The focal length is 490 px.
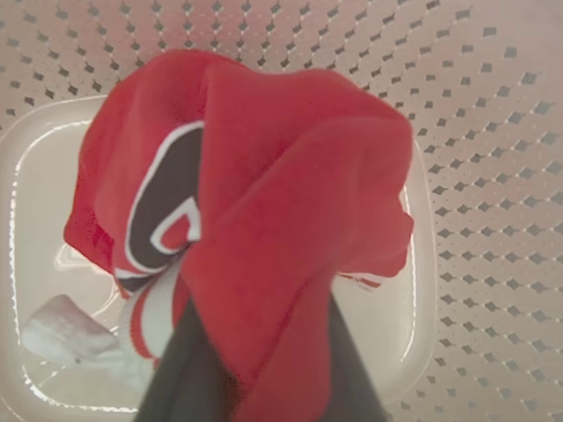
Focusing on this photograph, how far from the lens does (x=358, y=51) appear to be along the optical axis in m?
0.230

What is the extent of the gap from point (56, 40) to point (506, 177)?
0.727 ft

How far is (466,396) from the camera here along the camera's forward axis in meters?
0.259

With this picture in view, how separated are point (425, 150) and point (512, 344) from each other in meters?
0.117

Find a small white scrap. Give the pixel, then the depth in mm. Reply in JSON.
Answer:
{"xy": [62, 332], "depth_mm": 275}

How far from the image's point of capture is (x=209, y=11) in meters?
0.203

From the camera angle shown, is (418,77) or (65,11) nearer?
(65,11)

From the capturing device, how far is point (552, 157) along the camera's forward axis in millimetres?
218

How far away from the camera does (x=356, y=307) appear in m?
0.302

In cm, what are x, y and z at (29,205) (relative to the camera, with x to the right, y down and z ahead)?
(-14.5, -0.3, 27.8)

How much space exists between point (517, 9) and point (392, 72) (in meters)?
0.067

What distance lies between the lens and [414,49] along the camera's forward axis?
22.7 centimetres

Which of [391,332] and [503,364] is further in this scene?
[391,332]

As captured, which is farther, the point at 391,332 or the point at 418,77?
the point at 391,332

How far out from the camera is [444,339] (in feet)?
0.963

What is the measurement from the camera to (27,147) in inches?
10.70

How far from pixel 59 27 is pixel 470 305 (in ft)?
0.814

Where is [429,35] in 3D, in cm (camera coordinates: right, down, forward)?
(6.5, -7.7, 21.6)
